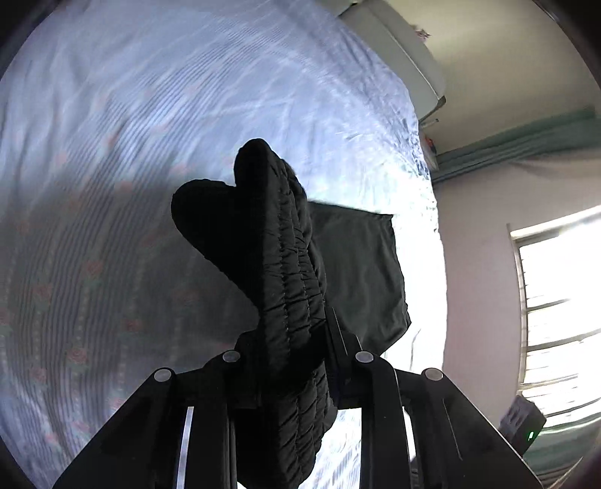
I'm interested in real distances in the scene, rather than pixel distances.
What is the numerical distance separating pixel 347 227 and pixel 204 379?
34.7cm

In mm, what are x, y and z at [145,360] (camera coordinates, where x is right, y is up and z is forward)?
(-143, -98, 166)

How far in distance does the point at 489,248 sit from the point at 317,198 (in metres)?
1.581

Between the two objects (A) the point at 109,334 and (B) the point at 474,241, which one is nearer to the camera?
(A) the point at 109,334

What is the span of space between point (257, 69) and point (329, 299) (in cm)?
42.9

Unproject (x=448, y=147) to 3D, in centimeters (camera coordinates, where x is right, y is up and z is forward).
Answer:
(140.2, 100.2, 164.0)

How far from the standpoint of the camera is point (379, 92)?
76.2cm

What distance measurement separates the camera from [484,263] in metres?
1.220

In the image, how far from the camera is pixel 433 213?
87.0 centimetres

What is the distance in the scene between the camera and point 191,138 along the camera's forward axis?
0.765 feet

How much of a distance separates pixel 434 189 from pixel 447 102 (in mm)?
793

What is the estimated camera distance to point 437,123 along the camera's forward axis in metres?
1.477

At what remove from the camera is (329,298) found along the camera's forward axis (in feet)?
1.058

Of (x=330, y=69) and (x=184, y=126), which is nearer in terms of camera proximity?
(x=184, y=126)

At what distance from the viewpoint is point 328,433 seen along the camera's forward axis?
300 millimetres

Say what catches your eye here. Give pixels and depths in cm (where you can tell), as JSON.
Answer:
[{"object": "elastic waistband", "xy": [285, 240], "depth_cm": 11.5}, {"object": "window", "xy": [556, 301]}]

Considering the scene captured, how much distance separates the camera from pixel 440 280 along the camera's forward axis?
2.530ft

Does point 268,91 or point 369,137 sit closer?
point 268,91
